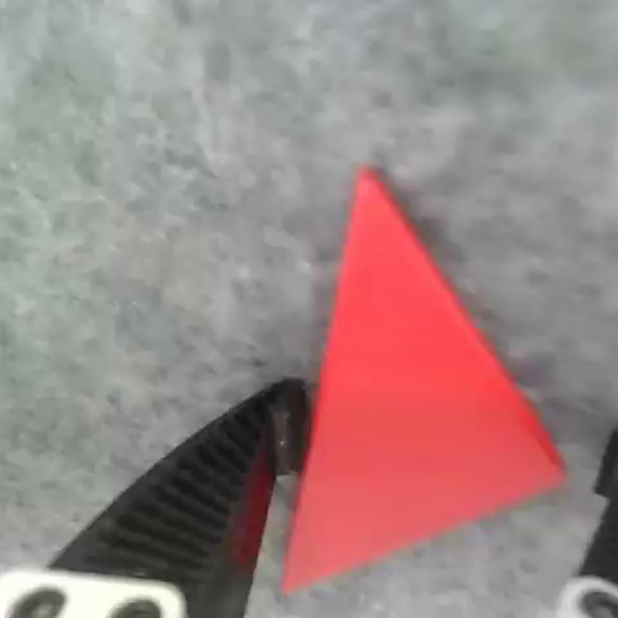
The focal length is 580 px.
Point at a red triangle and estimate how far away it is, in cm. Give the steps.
Location: (426, 443)
Edge pixels: (320, 378), (536, 418)
Apparent span = sqrt((536 - 320)^2 + (418 - 378)^2) = 220 px
True span: about 4.3 cm
Distance = focal length * true span / apparent span = 580 * 4.3 / 220 = 11.3 cm
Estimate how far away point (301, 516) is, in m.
0.127
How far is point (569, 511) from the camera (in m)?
0.129
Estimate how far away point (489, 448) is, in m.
0.116
